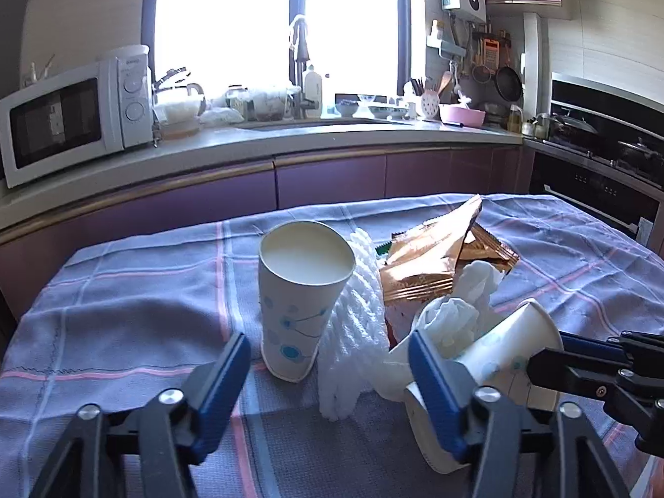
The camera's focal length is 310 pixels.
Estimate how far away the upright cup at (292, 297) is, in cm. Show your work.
Real size ≈ 3.9 cm
Opposite edges: (258, 282), (331, 314)
Size in pixels = √((331 - 258)² + (314 - 282)²) = 80 px
Distance = focal length × real size / size in pixels = 310 × 3.9 / 80 = 15.1 cm
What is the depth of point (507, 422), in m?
0.057
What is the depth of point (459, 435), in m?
0.062
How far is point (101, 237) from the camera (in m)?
0.494
